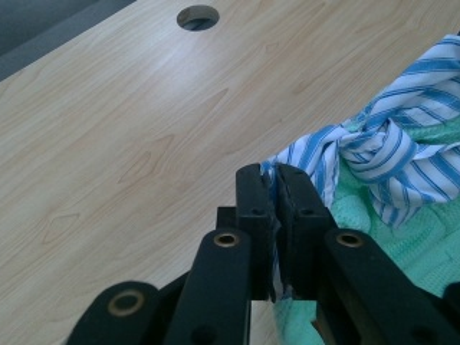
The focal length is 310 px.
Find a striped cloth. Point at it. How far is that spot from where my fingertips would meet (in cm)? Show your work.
Where the fingertips would meet: at (262, 193), depth ≈ 11.4 cm
Striped cloth: at (416, 174), depth ≈ 11.4 cm
Forward = object depth - fingertip depth = 11.4 - 11.4 = 0.0 cm
Right of the fingertips ≈ 5.7 cm
Down from the fingertips ≈ -0.7 cm
Distance = √(forward² + right² + down²) = √(0.0² + 5.7² + (-0.7)²) = 5.7 cm
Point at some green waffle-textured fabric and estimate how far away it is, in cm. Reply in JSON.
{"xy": [456, 245], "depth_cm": 20.1}
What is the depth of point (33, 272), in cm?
21.8
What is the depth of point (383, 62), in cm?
30.9
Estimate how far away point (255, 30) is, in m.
0.339
